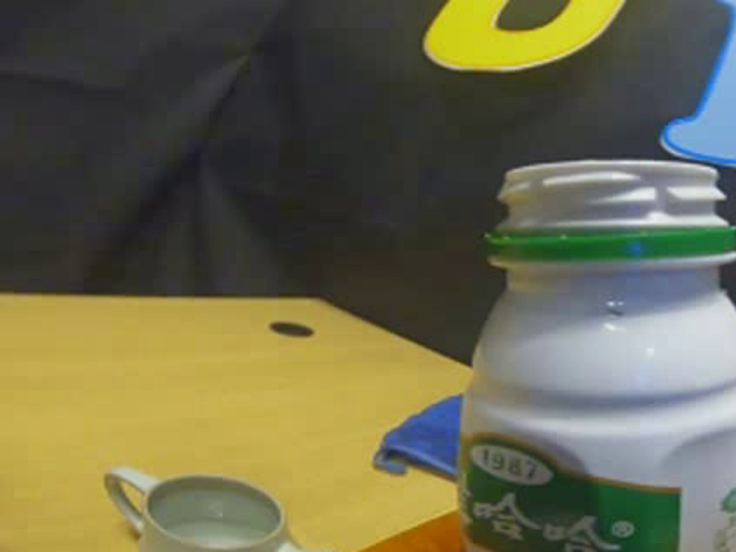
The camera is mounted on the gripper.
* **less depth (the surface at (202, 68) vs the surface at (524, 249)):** The surface at (524, 249)
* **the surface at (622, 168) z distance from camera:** 73 millimetres
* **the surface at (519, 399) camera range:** 78 millimetres
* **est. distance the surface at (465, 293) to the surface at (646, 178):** 532 millimetres
